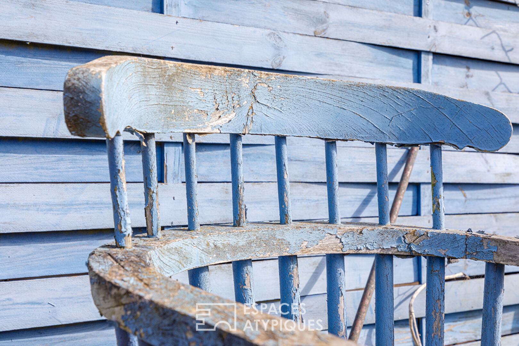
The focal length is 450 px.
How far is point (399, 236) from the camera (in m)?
0.495
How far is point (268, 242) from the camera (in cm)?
45.7
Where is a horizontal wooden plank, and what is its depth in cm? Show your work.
Pixel: (266, 106)
Opposite edges: (63, 93), (512, 127)
Apparent size = √((512 - 63)² + (127 - 93)²) = 450 px
True size ≈ 46.0 cm
Distance = focal length × true size / apparent size = 450 × 46.0 / 450 = 46.0 cm
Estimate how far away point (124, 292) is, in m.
0.279
